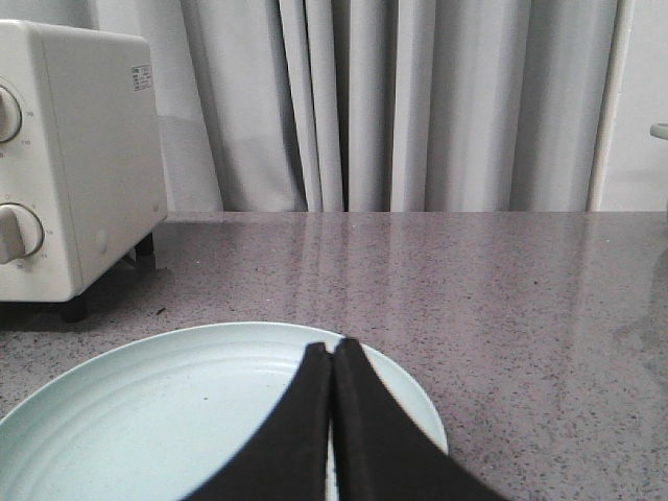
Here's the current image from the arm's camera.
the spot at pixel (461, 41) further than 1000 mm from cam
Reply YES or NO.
NO
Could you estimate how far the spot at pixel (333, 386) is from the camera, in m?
Roughly 0.091 m from the viewpoint.
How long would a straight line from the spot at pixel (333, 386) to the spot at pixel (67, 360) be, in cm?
About 29.5 cm, straight-line.
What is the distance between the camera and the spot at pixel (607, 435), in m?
I'd estimate 0.258 m.
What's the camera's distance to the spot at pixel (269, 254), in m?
0.513 m.
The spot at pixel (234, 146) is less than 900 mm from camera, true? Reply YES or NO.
YES
